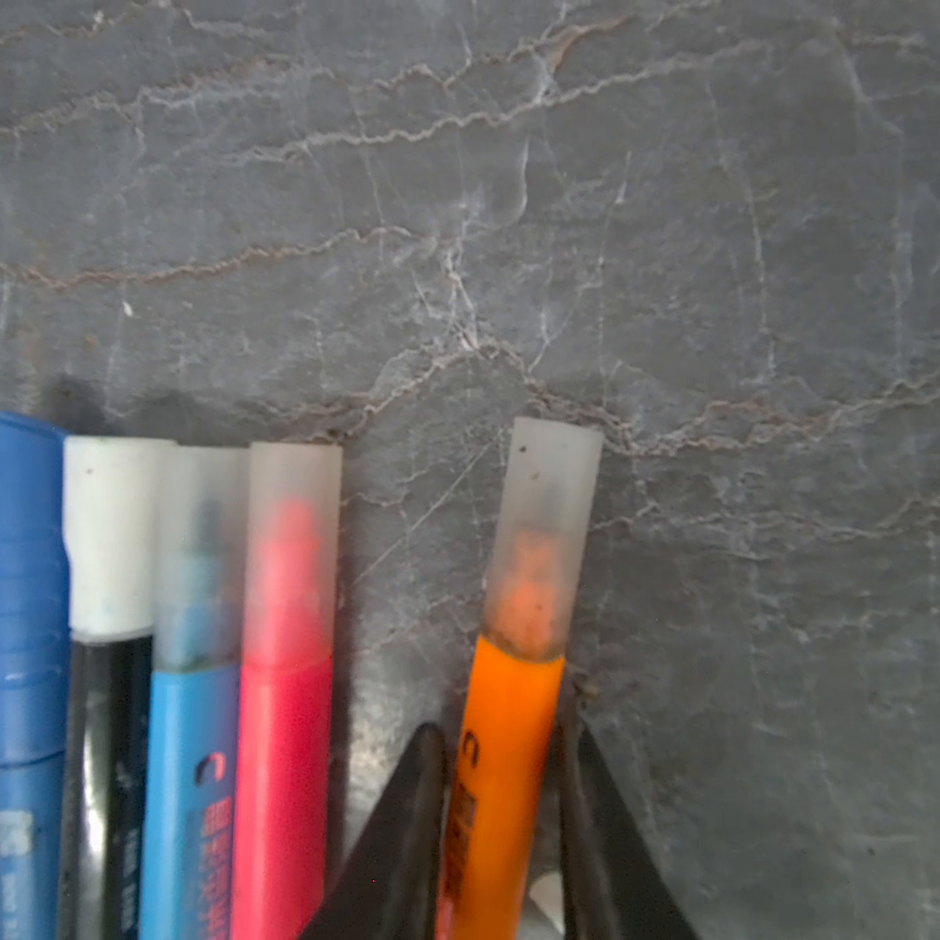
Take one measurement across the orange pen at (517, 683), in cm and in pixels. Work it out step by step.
Real span ≈ 1.4 cm
Edge pixels: (471, 676), (559, 691)
Span in pixels = √((559 - 471)² + (691 - 676)²) = 89 px
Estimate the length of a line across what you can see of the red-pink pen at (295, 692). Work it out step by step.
Real span ≈ 1.5 cm
Edge pixels: (241, 691), (330, 694)
Span in pixels = √((330 - 241)² + (694 - 691)²) = 89 px
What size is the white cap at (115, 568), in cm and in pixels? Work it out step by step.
Real span ≈ 3.3 cm
Edge pixels: (113, 640), (119, 437)
Span in pixels = √((119 - 113)² + (640 - 437)²) = 203 px
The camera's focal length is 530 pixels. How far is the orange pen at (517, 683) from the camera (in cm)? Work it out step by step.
Distance from the camera = focal length × real span / span in pixels = 530 × 1.4 / 89 = 8.3 cm
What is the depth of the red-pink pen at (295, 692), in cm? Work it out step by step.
Distance from the camera = focal length × real span / span in pixels = 530 × 1.5 / 89 = 8.9 cm
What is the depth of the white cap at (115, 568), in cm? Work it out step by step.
Distance from the camera = focal length × real span / span in pixels = 530 × 3.3 / 203 = 8.6 cm
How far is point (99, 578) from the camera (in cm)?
9.0
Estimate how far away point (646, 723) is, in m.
0.094
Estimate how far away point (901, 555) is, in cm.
9.0
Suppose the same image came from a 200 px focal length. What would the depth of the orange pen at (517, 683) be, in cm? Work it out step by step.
Distance from the camera = focal length × real span / span in pixels = 200 × 1.4 / 89 = 3.1 cm
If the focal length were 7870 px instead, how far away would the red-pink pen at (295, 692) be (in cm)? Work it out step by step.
Distance from the camera = focal length × real span / span in pixels = 7870 × 1.5 / 89 = 132.6 cm
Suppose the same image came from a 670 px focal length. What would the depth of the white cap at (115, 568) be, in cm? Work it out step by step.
Distance from the camera = focal length × real span / span in pixels = 670 × 3.3 / 203 = 10.9 cm
